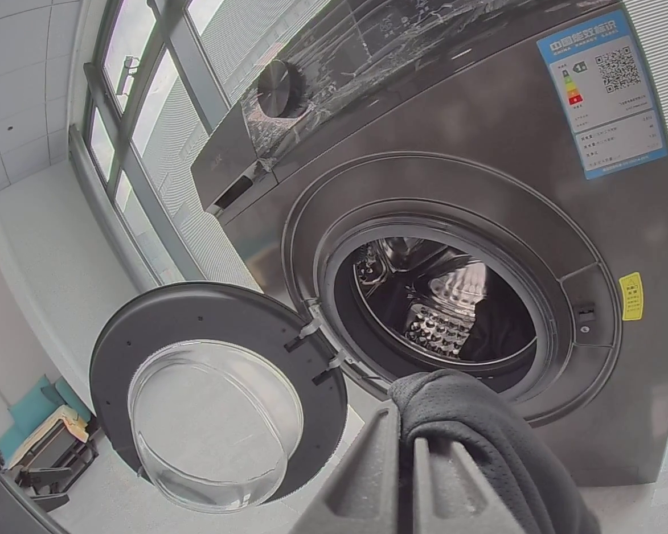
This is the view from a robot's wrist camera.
Need depth of the spot at (x=585, y=319) from the camera. Give it in inches. Number only.
8.8
How do the spot at (x=476, y=57) and the spot at (x=417, y=281) compare, which is closer to the camera?
spot at (x=476, y=57)
Determine the distance from the spot at (x=474, y=224) to the spot at (x=476, y=57). Give it in inches. Number only.
5.8
What's the 3D distance the spot at (x=134, y=212) to the spot at (x=359, y=89)? Give it in inches. Number only.
135.2
Estimate the real-world distance between the spot at (x=417, y=281) and the spot at (x=585, y=319). Give it in inches. Number only.
19.7
I need to know which is nearer the camera, the spot at (x=134, y=212) or the spot at (x=359, y=89).
spot at (x=359, y=89)
